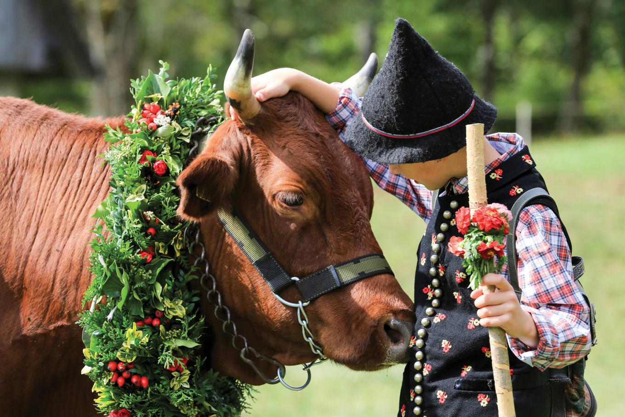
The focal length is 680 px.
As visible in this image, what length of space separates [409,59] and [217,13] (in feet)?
115

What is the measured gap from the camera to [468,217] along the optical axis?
2402mm

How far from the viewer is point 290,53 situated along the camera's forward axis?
40375 mm

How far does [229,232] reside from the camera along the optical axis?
10.7 feet

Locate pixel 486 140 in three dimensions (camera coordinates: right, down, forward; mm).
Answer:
(757, -293, 2969)

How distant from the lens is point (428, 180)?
297 cm

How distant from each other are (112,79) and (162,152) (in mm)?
20226

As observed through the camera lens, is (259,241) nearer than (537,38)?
Yes

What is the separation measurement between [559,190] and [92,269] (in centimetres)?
1547

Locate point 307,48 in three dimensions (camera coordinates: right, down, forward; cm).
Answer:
(-33, -995, 4256)

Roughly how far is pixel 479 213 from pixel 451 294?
27.4 inches

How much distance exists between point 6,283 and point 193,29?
32391mm

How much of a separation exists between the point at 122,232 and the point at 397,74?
1443mm

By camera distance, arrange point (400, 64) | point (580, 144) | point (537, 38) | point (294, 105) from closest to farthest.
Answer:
point (400, 64), point (294, 105), point (580, 144), point (537, 38)

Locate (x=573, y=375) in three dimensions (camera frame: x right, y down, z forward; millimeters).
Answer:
(1118, 714, 2928)

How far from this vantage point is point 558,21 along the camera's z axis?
1554 inches

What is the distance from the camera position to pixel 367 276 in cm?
312

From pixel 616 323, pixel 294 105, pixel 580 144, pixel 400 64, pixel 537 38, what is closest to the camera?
pixel 400 64

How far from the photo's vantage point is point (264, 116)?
330 cm

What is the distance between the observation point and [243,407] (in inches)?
145

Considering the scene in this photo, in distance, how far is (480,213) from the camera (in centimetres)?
236

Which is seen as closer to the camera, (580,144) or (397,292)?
(397,292)

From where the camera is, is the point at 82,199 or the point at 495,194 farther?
the point at 82,199
